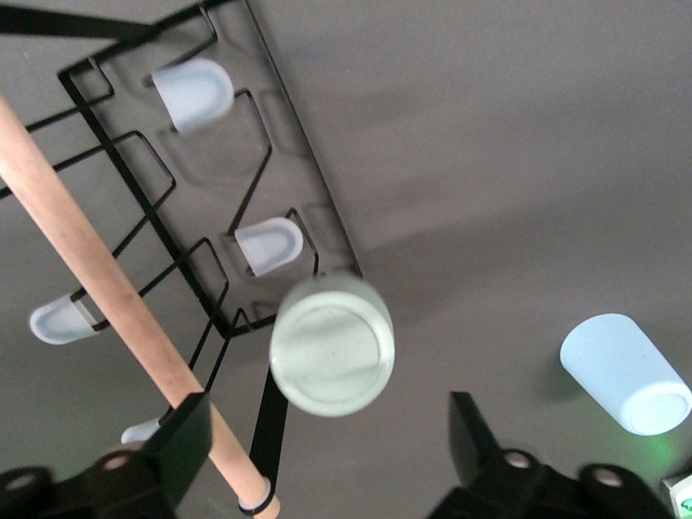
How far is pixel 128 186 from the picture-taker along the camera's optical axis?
30.4 cm

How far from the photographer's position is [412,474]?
18.37 inches

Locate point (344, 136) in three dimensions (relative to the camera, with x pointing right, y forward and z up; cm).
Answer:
(-0.3, 30.1, 9.0)

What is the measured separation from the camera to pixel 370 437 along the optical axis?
17.21 inches

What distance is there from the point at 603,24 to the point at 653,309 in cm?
25.6

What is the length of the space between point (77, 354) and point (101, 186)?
0.536ft

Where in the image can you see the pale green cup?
(331, 345)

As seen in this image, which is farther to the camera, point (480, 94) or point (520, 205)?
point (520, 205)

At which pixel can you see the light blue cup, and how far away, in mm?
(625, 373), 334 mm

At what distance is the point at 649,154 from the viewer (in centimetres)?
31.8

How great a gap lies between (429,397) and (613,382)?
0.528 ft

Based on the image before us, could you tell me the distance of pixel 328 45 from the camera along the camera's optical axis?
10.82 inches

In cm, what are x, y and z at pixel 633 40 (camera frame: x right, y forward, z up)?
(19.4, 28.3, 15.1)

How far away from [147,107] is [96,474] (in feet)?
0.833

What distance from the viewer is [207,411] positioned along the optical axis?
0.148m

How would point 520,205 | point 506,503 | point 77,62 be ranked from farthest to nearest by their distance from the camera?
point 520,205, point 77,62, point 506,503

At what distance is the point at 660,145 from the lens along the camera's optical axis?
0.316 metres

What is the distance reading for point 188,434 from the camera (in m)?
0.132

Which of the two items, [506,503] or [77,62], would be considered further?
[77,62]
